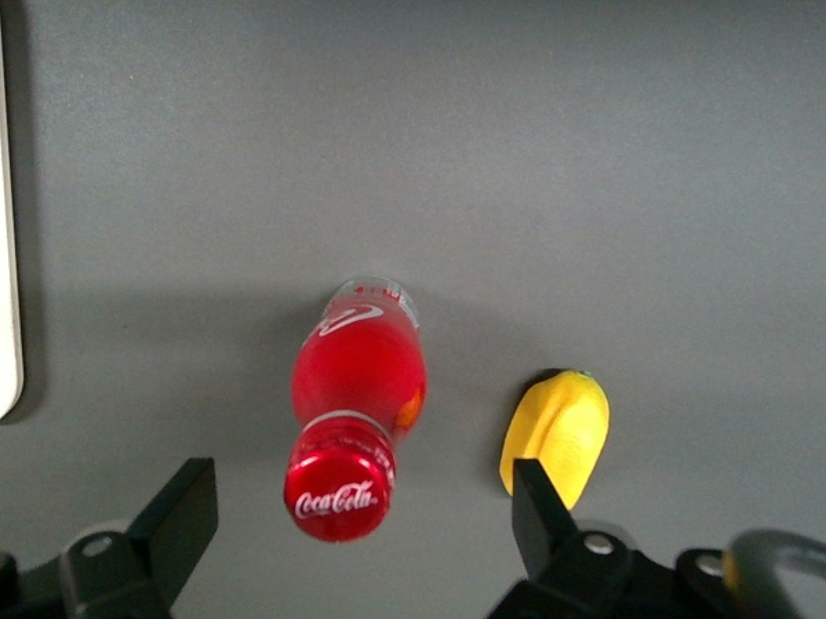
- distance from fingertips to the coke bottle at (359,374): 0.029 meters.
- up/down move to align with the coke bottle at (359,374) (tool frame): Up by 0.025 meters.
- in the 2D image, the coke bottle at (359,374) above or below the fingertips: Above.
